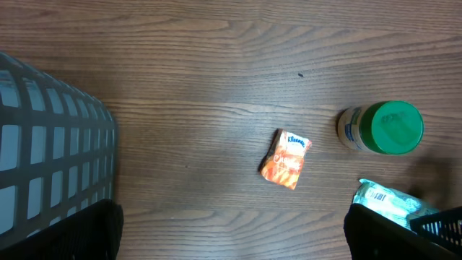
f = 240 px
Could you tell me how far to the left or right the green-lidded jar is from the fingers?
right: 18 cm

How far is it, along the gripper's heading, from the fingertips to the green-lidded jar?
18 cm

